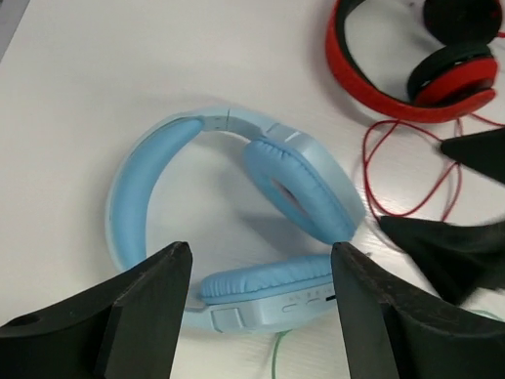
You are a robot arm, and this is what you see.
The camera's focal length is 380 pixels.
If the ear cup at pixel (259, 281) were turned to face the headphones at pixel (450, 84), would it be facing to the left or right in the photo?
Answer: right
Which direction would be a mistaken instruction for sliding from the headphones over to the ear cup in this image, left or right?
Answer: right
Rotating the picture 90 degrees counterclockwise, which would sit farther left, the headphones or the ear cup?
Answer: the headphones
